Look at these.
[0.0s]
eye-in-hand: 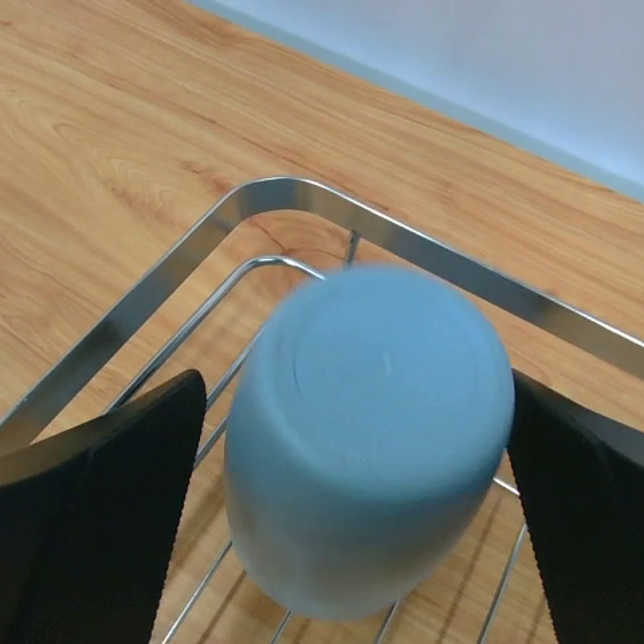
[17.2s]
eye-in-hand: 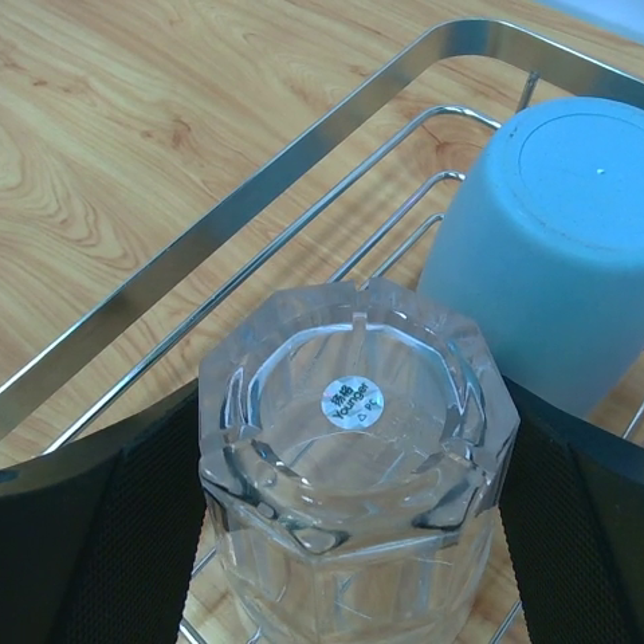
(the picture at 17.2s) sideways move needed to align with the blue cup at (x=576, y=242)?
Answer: 47mm right.
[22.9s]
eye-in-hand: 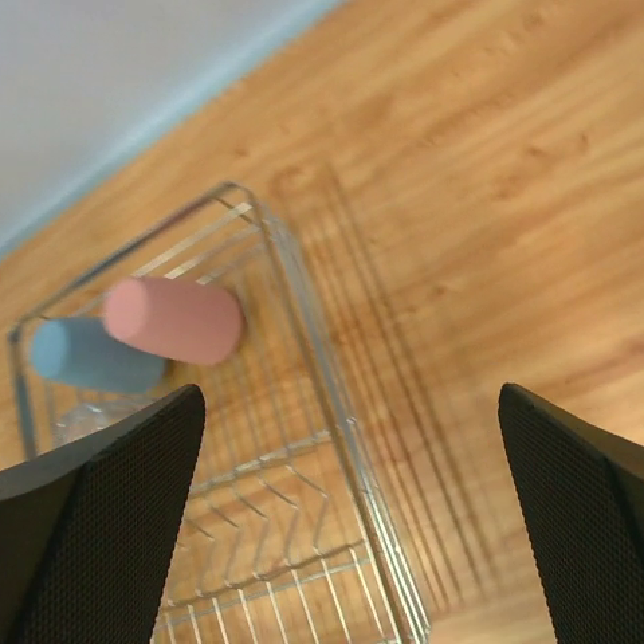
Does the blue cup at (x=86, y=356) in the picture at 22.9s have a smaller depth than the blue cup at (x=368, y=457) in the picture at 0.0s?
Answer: No.
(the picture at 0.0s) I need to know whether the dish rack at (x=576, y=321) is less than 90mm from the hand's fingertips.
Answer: Yes.
